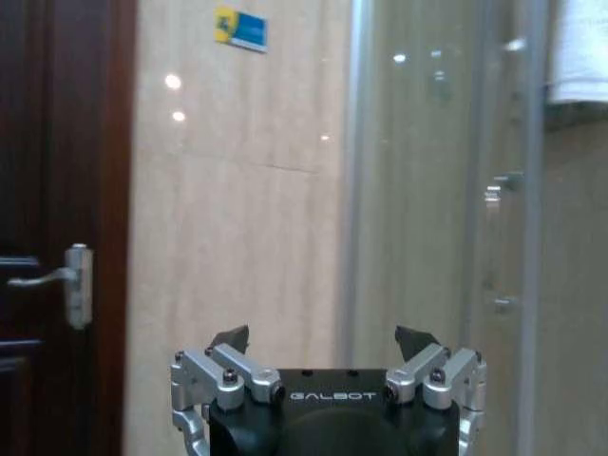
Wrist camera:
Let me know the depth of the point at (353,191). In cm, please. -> The depth is 83.2cm.
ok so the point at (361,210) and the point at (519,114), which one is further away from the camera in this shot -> My answer is the point at (361,210).
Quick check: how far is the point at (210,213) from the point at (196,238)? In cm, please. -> It's about 5.6cm.
